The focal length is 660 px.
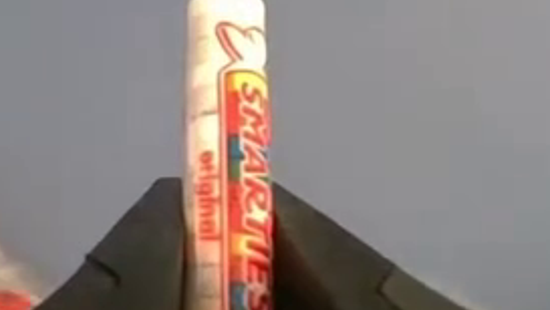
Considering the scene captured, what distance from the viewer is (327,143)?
233 millimetres

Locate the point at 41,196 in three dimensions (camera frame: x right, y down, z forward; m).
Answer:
(-0.070, 0.013, 0.188)

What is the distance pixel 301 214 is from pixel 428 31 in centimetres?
18.8

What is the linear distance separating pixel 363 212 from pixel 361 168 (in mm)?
15

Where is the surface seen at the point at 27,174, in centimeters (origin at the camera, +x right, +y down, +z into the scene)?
(-7.4, 0.6, 18.7)

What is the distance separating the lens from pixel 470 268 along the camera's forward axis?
0.803 ft

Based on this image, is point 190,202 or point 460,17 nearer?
point 190,202

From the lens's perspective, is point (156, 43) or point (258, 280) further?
point (156, 43)

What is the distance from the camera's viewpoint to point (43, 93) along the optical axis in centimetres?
19.5

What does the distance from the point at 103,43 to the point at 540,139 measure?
0.17 meters

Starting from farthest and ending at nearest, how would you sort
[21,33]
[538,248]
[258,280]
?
1. [538,248]
2. [21,33]
3. [258,280]

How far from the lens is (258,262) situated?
8.5cm

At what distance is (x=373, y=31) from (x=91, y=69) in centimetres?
11.0

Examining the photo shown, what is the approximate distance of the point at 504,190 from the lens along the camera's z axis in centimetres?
26.0

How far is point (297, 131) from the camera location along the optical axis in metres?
0.23

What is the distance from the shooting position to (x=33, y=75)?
0.639 feet

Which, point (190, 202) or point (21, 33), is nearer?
point (190, 202)

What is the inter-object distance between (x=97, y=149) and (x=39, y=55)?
36 millimetres

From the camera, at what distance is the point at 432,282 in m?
0.24

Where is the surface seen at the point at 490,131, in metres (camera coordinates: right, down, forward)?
(0.080, -0.010, 0.264)

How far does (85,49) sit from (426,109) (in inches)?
5.02

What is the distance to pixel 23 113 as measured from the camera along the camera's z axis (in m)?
0.19

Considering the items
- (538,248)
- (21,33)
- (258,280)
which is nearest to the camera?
(258,280)
